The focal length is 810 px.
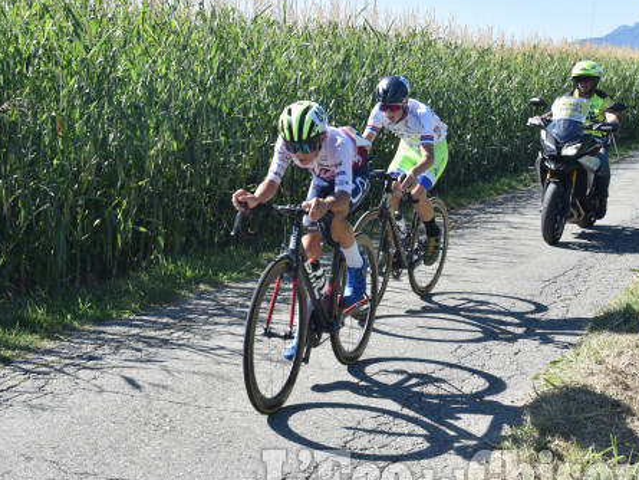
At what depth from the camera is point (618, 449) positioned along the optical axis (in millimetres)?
4228

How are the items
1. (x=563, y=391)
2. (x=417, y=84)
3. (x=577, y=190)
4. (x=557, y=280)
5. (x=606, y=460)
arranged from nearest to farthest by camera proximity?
1. (x=606, y=460)
2. (x=563, y=391)
3. (x=557, y=280)
4. (x=577, y=190)
5. (x=417, y=84)

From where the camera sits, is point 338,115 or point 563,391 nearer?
point 563,391

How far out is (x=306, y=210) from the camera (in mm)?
4608

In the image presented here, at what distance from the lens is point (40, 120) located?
6.51 m

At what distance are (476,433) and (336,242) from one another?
58.2 inches

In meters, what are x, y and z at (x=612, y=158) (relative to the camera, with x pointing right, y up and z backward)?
(6.79, 1.89, -19.07)

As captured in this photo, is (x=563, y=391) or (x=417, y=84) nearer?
(x=563, y=391)

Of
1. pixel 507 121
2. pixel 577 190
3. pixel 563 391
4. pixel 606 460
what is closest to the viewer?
pixel 606 460

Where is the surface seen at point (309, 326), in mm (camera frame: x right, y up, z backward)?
(-64, -542, -5084)

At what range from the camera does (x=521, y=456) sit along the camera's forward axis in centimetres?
410

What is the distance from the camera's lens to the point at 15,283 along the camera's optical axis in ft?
21.7

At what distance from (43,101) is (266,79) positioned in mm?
3359

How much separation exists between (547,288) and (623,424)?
134 inches

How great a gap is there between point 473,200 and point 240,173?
219 inches

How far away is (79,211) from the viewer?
6.93m

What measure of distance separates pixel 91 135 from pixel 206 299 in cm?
172

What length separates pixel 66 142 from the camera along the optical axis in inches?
265

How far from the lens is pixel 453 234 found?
10425 mm

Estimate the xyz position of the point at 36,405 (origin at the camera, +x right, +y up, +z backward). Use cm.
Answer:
(-165, -97, -470)

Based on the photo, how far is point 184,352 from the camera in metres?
5.72

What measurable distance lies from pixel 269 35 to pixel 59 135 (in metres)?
4.78

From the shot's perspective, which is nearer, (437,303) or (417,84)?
(437,303)
